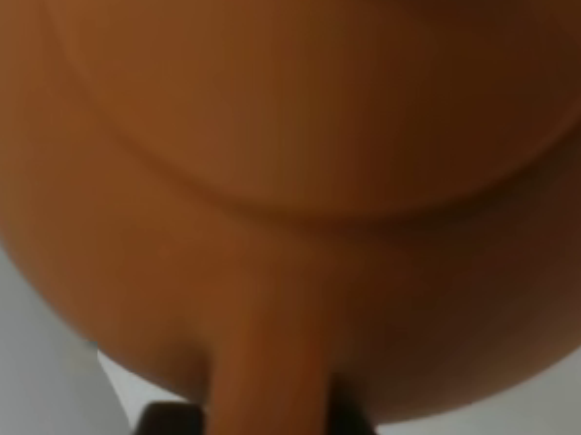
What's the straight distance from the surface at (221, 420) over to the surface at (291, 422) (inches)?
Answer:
0.2 in
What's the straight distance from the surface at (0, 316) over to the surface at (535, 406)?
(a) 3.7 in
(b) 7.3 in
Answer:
(b) 7.3 in
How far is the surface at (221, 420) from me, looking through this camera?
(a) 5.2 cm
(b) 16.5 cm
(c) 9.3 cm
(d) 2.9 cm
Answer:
(c) 9.3 cm
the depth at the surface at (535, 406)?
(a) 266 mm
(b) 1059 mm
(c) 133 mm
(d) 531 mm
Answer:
(a) 266 mm
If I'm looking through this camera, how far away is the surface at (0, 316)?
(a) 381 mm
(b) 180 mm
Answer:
(a) 381 mm
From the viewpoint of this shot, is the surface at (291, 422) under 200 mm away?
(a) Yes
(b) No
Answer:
(a) Yes
